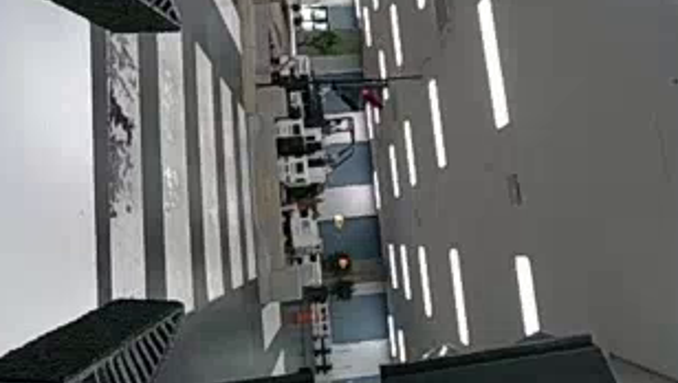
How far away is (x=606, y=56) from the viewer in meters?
2.627

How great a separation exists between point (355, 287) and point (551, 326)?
31.926 feet

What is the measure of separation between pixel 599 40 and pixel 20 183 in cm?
298.5

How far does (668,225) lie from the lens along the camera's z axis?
7.536 ft

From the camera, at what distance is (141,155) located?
2778mm

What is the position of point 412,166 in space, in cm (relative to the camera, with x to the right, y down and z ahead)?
(134.3, -46.8, 864.5)

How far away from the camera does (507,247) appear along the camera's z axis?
450.4 centimetres

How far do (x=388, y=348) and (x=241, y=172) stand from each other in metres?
9.032

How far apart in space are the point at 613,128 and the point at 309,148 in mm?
7569

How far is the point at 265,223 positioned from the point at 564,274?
173.58 inches

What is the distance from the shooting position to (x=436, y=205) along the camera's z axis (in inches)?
286.20

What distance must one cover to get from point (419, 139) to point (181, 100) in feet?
16.481

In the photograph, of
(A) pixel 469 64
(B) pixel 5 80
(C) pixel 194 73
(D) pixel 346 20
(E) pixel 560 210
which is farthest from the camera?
(D) pixel 346 20

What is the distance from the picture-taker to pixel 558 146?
332.3cm

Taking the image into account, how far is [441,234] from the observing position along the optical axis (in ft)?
23.318

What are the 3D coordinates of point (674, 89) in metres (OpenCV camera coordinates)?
(1.565, -0.477, 2.129)

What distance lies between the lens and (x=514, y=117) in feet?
13.215

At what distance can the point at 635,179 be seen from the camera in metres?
2.511

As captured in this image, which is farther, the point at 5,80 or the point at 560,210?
the point at 560,210

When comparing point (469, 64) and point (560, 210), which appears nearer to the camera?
point (560, 210)

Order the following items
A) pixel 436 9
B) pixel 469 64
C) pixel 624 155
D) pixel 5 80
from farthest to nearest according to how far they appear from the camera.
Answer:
pixel 436 9 > pixel 469 64 > pixel 624 155 > pixel 5 80

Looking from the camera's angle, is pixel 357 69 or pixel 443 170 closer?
pixel 443 170

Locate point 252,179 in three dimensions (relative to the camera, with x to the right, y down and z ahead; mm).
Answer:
(-1197, -176, 6678)
